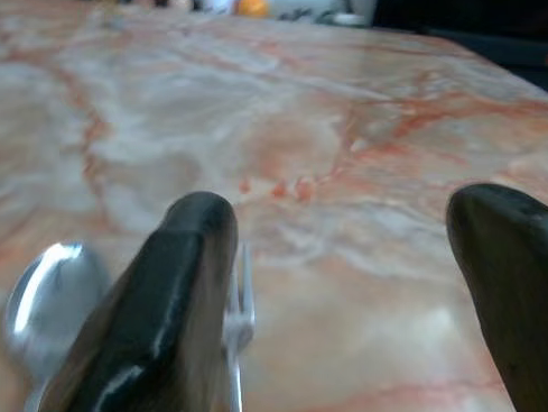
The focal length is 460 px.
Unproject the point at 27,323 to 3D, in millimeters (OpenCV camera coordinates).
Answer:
(-94, 45, 172)

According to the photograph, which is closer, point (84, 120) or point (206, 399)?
point (206, 399)

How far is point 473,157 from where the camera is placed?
390mm

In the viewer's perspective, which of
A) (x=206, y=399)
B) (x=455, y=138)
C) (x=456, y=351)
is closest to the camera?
(x=206, y=399)

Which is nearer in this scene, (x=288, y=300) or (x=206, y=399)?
(x=206, y=399)

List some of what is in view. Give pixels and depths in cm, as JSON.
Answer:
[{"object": "spoon", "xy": [50, 295], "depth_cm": 18.0}, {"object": "fork", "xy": [239, 331], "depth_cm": 19.8}]

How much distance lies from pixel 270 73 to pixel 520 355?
48.2 centimetres

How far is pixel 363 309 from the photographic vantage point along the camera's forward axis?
0.721 feet

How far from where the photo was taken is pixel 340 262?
24.8 cm

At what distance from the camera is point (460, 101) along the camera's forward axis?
1.722 ft

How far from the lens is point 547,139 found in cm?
45.2

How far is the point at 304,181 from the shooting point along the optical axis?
31.7 cm

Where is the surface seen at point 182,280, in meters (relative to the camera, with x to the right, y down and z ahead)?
(-0.013, 0.011, 0.065)

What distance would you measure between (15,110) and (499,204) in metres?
0.38

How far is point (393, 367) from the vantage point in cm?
19.2

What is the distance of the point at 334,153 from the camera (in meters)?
0.36

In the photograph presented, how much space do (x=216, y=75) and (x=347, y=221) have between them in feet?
0.92

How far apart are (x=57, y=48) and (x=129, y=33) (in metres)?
0.12
